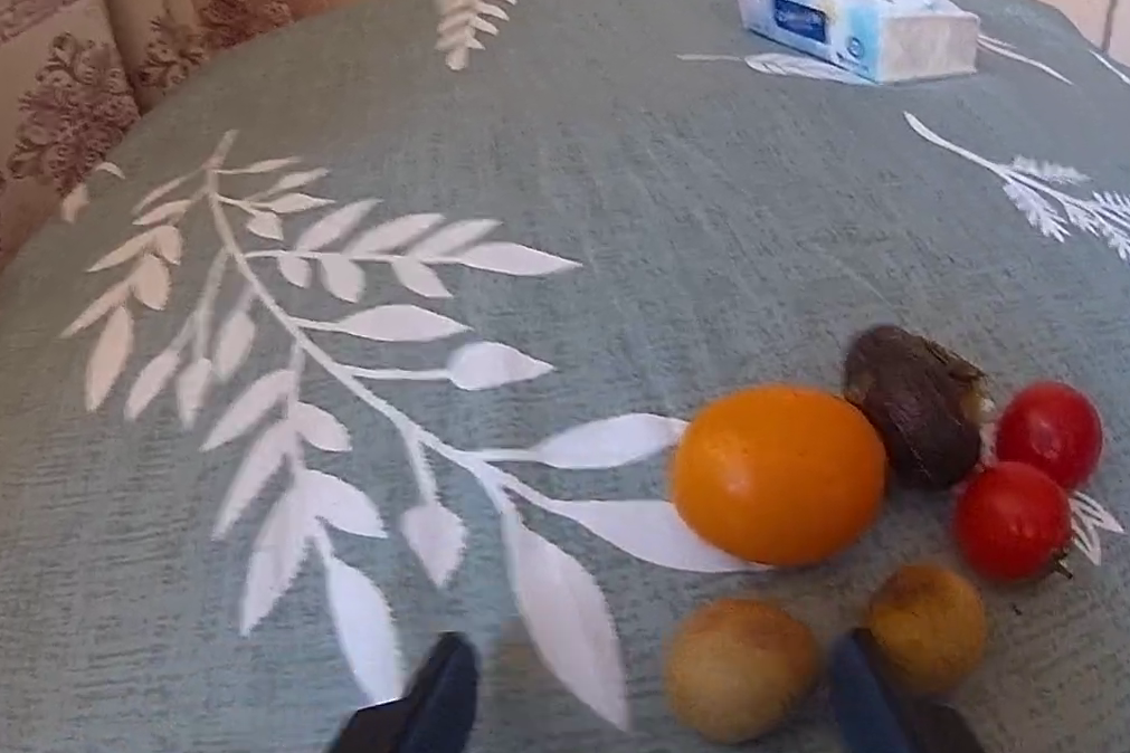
Query: If you stood in front of the camera looking at it, would the orange seen at (776, 470) be on your right?
a: yes
b: no
Result: b
Query: Panning which way, right or left, would bring the orange seen at (776, 470) through the centre of the view before it exits?
a: right
b: left
Result: a
Query: Camera's view: is leftward or rightward the way to push the brown fruit seen at (746, 663) so it ends up touching the red fruit seen at (1050, 426)?
a: rightward
b: leftward
Result: a
